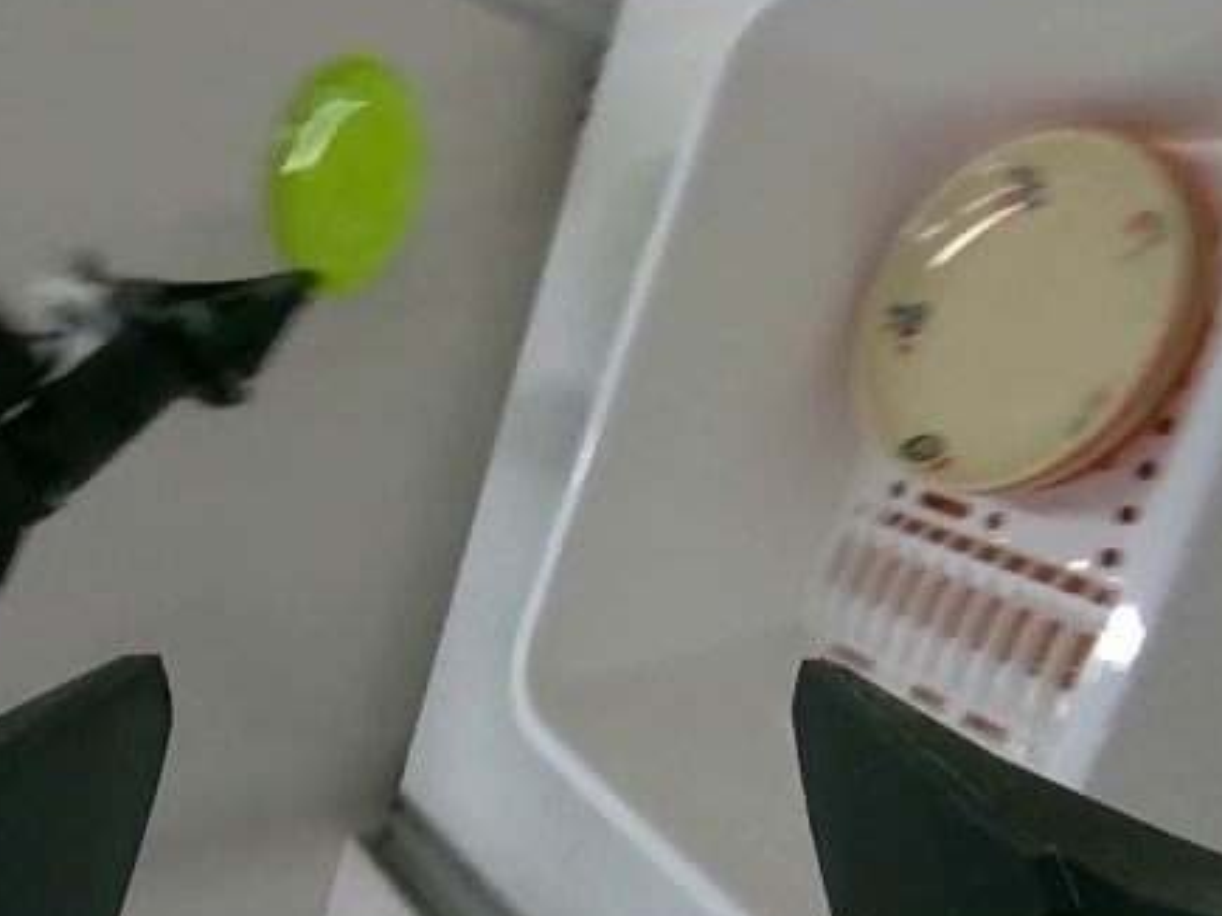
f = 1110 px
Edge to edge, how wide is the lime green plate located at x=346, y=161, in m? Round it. I'd put it at 0.09 m.
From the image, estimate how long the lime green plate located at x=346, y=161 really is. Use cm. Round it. I'd guess 14 cm.
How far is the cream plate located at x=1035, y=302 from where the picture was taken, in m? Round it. Looks like 0.45 m.
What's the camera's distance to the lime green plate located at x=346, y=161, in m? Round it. About 0.69 m.
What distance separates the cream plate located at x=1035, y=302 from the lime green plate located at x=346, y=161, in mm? ~423 mm
